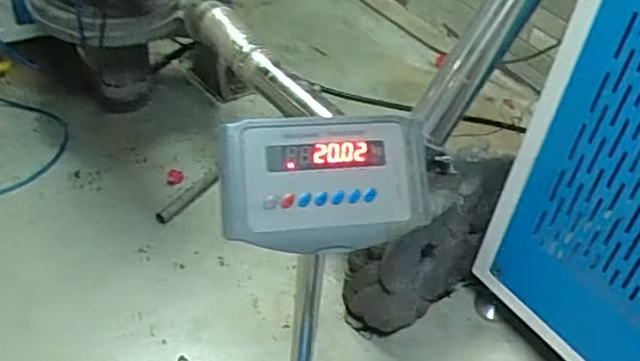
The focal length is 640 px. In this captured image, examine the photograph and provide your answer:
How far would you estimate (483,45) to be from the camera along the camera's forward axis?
1.317 metres

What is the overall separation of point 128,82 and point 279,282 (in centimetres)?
84.0

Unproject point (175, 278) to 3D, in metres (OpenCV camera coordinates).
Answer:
(-0.369, 0.250, 1.639)

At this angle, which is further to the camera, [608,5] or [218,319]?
[218,319]

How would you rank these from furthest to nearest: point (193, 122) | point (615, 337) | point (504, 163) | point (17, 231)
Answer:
point (193, 122), point (17, 231), point (504, 163), point (615, 337)

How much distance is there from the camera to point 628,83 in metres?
1.074

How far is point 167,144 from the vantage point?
1996 mm

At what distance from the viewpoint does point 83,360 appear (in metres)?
1.446

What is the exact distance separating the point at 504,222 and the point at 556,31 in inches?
41.00

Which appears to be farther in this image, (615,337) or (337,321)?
(337,321)

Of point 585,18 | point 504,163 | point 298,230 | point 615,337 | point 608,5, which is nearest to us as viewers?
point 298,230

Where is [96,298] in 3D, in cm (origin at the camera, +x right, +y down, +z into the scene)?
(-54.3, 28.6, 156.2)

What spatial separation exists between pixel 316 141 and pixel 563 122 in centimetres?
65.7

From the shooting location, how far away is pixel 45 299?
5.097ft

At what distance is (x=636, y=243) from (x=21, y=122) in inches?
71.98

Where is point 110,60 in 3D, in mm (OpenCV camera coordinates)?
(-638, -365, 1961)

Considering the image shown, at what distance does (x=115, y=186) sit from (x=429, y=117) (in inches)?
37.71

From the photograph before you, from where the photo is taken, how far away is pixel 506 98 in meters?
2.355

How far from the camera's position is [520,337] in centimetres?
155.2

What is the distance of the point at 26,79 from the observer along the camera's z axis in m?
2.188

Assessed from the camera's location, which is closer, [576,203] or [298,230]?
[298,230]

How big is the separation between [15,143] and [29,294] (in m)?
0.716

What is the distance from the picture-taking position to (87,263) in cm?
163.0
